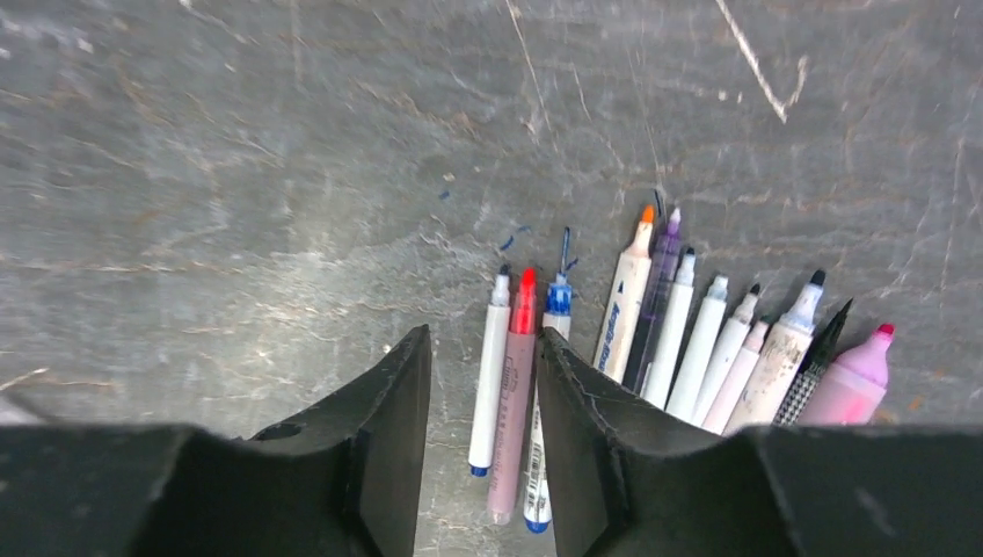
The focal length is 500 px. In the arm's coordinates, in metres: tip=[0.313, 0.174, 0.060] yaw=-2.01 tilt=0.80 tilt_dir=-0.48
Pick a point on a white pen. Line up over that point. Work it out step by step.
White pen: pixel (681, 295)
Where the gripper would land: (479, 309)
Error right in the picture: about 0.080 m
Error up in the picture: about 0.006 m
Picture right, in the arm's axes = (cos(yaw), sin(yaw)) = (cos(-2.01), sin(-2.01)) = (-0.425, -0.905)
Picture up, in the arm's axes = (-sin(yaw), cos(yaw)) = (0.905, -0.425)
Move = error right * picture right + error up * picture up = 0.080 * (-0.425, -0.905) + 0.006 * (0.905, -0.425) = (-0.029, -0.075) m
Goal = tip + move = (0.313, 0.174) + (-0.029, -0.075) = (0.284, 0.099) m
Length of the move = sqrt((-0.029)^2 + (-0.075)^2) = 0.080 m
Lined up before the move (within 0.02 m)? 0.080 >= 0.02, so no
